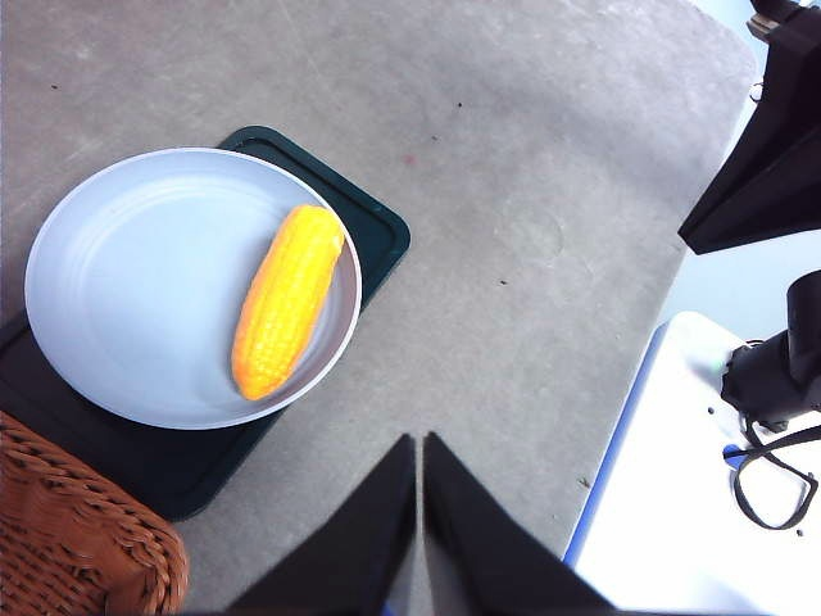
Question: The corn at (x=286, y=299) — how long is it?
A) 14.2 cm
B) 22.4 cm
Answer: A

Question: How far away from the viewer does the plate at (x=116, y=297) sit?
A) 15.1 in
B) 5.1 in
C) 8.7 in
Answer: A

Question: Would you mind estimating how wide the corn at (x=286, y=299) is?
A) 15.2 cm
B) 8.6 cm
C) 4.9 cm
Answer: C

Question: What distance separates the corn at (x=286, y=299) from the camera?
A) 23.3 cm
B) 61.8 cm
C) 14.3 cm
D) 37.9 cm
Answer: D

